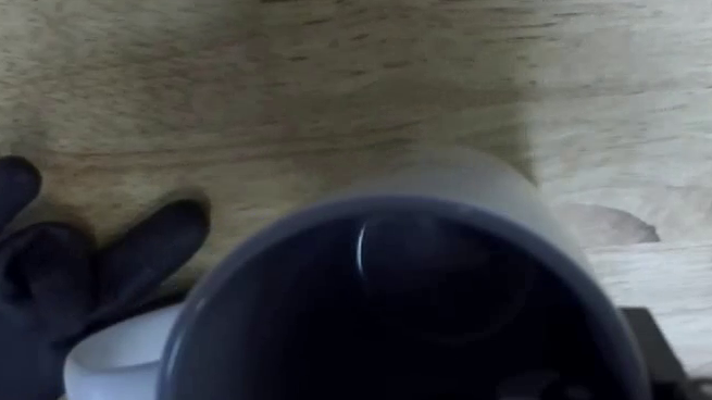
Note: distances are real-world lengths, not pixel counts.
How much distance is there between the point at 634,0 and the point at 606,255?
0.276 ft

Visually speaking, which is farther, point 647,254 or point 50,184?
point 50,184

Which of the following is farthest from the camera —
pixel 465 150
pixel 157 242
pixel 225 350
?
pixel 157 242

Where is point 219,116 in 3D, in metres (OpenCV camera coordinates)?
(-0.045, -0.028, 0.281)

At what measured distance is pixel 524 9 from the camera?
254mm

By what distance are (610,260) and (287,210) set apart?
0.11m

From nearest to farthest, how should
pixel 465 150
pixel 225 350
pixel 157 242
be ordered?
pixel 225 350, pixel 465 150, pixel 157 242

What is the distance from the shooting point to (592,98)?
0.841ft

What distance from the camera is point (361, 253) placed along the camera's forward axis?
254 mm

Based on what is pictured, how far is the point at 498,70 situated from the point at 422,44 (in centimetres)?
2.6

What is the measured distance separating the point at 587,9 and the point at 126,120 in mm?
158

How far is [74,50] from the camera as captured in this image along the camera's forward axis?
286 millimetres

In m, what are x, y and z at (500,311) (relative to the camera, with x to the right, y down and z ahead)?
(0.046, 0.035, 0.249)

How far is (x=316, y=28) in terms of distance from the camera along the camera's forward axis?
0.27 metres

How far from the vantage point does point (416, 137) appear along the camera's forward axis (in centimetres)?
26.9

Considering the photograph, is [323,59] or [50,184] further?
[50,184]

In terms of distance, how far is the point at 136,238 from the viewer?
0.29 m

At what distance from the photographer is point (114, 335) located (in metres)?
0.28

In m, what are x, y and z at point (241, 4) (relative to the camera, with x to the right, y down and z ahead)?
(-0.036, -0.063, 0.271)

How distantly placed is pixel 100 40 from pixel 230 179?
0.06m

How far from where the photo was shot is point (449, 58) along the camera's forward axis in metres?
0.26

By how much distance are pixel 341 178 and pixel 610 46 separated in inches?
3.90

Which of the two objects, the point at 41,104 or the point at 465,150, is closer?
the point at 465,150
